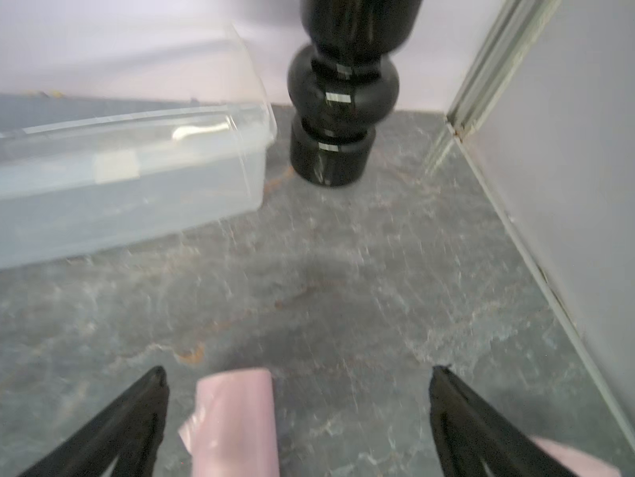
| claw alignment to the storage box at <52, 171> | left by 15 centimetres and up by 5 centimetres |
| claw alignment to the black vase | right by 4 centimetres and up by 9 centimetres |
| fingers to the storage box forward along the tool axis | 9 centimetres |
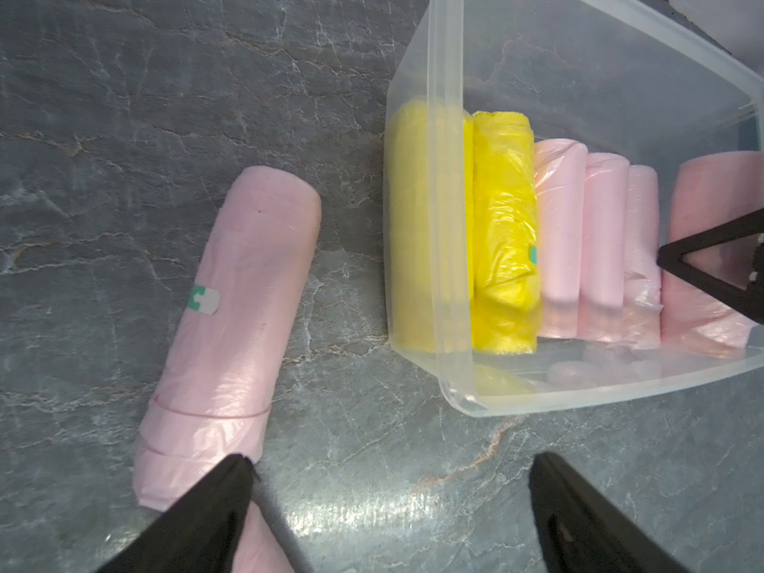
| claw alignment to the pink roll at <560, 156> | right by 12 centimetres and up by 6 centimetres |
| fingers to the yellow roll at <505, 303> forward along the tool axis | 10 centimetres |
